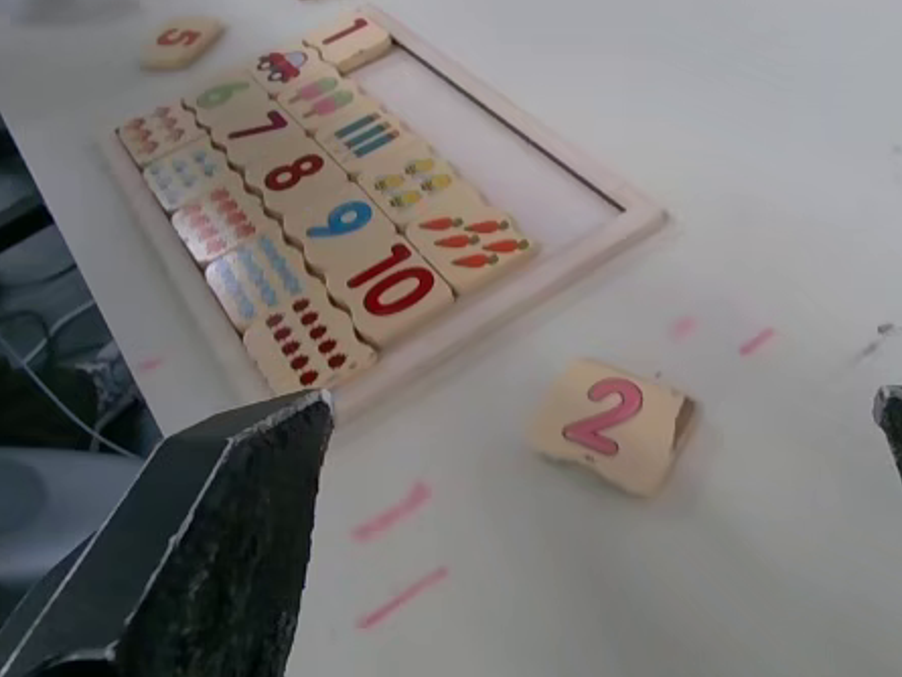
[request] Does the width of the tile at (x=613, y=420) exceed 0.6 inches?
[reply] yes
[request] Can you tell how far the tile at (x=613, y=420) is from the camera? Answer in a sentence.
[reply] The camera is separated from the tile at (x=613, y=420) by 19.0 centimeters.
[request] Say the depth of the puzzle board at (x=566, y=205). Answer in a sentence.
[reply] The puzzle board at (x=566, y=205) lies at roughly 24.3 centimeters from the camera.
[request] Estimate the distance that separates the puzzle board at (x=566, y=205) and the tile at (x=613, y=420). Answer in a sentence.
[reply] The tile at (x=613, y=420) lies at a distance from the puzzle board at (x=566, y=205) of about 8.2 centimeters.
